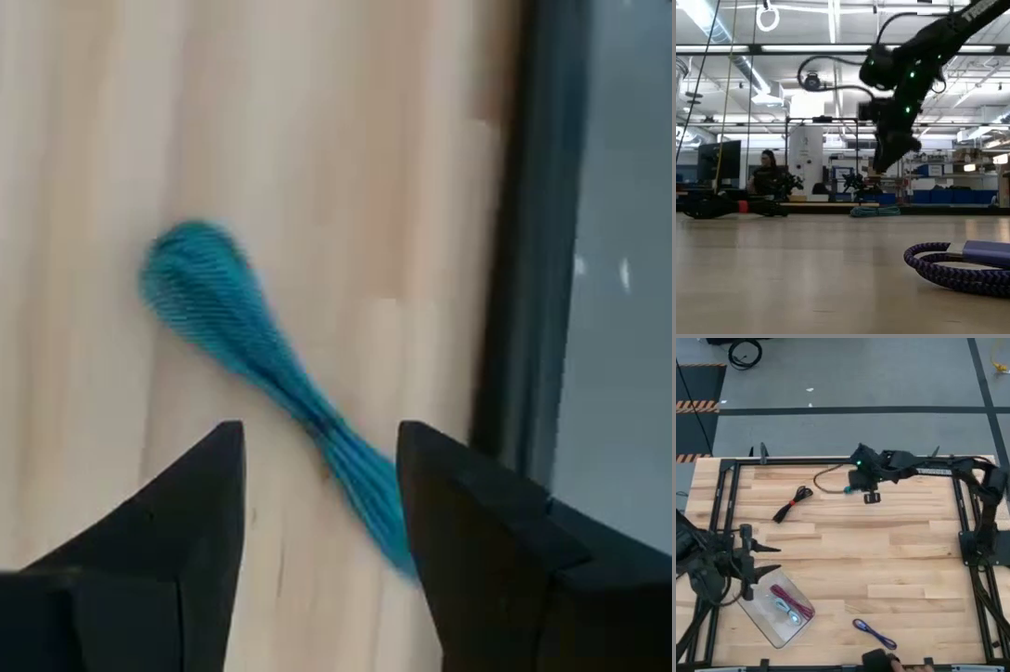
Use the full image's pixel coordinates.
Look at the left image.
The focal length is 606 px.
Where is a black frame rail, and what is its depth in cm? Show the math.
Position in the image: (529, 279)
Edges: (497, 233), (573, 244)
Size in the image = √((573 - 497)² + (244 - 233)²) = 77 px
True size ≈ 3.2 cm
Depth = focal length × true size / size in the image = 606 × 3.2 / 77 = 25.2 cm
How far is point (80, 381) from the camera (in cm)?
18.3
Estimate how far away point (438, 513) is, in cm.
8.6
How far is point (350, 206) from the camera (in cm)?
22.1
